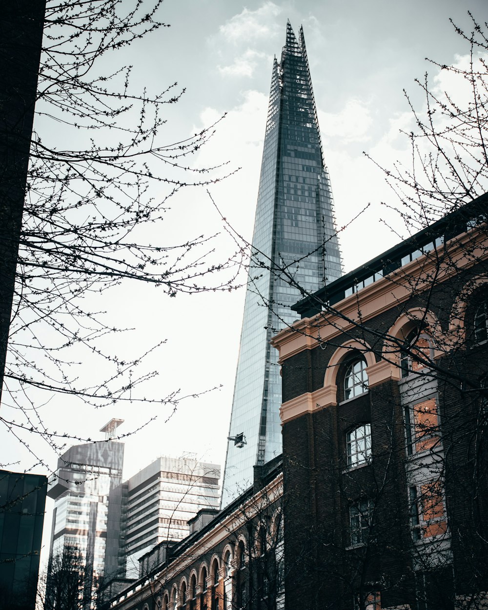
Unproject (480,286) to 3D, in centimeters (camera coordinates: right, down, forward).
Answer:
(380, -29, 1112)

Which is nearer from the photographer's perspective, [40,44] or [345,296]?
[40,44]

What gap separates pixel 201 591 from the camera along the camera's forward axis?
3672 cm

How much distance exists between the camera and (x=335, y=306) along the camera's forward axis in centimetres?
2598

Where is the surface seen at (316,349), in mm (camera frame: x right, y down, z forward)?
(2816, 1716, 26984)

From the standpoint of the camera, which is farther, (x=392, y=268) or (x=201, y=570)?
(x=201, y=570)

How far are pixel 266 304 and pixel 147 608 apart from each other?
45.9m

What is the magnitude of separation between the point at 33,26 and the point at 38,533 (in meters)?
43.6

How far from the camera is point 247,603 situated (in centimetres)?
2225

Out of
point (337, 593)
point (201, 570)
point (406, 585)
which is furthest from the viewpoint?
point (201, 570)

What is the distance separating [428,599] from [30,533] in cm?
3525

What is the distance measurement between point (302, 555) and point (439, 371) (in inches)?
665

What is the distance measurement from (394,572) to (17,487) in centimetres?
3095

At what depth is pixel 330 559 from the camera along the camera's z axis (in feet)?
71.9

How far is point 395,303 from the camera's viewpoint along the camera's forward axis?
23469 mm

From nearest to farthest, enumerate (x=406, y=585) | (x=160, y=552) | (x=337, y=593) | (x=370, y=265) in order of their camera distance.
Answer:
(x=406, y=585)
(x=337, y=593)
(x=370, y=265)
(x=160, y=552)

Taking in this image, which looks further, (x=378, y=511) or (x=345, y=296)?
(x=345, y=296)

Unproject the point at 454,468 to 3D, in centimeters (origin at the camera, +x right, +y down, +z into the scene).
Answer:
(272, 212, 898)

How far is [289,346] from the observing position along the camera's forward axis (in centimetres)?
2820

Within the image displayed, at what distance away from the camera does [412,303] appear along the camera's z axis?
75.5 ft

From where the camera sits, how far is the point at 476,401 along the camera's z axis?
824 centimetres

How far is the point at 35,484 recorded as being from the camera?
1822 inches

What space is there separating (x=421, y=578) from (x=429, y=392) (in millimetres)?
5554
